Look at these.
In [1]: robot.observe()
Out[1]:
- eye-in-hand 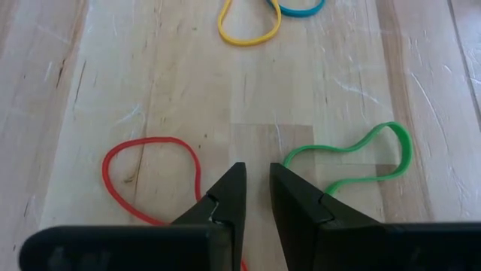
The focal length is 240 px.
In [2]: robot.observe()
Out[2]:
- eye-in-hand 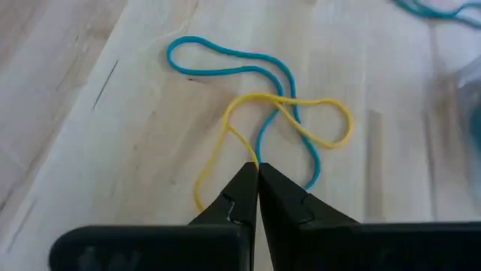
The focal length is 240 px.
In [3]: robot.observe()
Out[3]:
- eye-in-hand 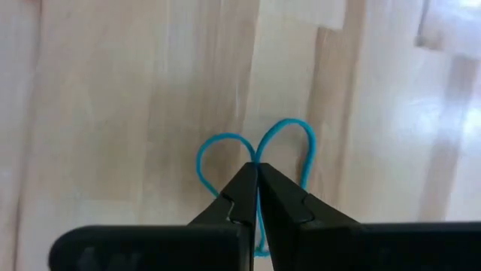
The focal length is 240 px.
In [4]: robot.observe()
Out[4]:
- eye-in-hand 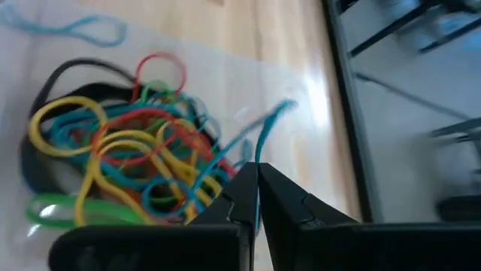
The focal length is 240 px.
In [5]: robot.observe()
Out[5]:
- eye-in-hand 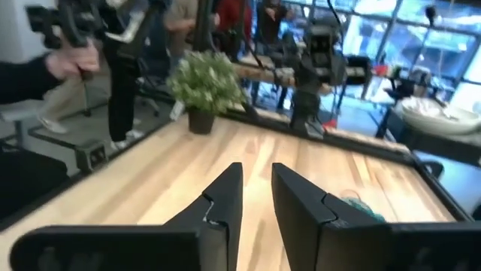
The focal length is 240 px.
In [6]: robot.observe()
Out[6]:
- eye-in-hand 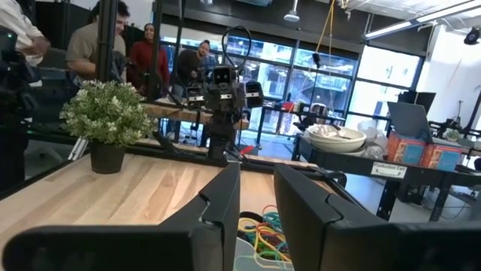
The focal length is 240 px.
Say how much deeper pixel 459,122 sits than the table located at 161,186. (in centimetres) 307.7
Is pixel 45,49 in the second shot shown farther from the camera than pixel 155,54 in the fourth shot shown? No.
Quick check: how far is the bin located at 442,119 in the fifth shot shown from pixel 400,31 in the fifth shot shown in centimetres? 357.5
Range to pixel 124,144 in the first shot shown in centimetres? 12.6
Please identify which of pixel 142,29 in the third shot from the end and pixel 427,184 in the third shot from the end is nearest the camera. pixel 142,29 in the third shot from the end
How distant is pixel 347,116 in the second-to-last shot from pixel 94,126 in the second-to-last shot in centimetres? 311.1
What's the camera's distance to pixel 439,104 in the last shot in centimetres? 402.1
